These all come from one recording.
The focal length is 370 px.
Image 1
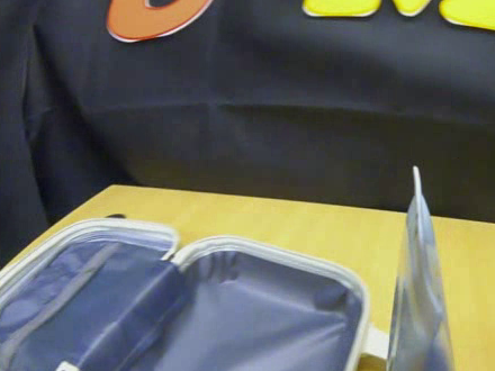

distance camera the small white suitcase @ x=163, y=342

about 316 mm

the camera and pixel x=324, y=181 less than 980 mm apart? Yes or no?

yes

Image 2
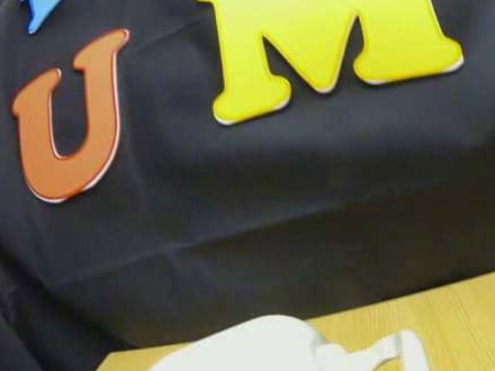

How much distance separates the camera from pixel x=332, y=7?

about 414 mm

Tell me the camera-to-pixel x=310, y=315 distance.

about 488 mm

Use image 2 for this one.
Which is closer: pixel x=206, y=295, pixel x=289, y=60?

pixel x=289, y=60

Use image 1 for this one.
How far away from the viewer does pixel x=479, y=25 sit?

about 369 mm

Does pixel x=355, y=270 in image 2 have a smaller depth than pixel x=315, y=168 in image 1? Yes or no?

yes

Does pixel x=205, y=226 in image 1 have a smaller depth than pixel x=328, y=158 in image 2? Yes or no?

no

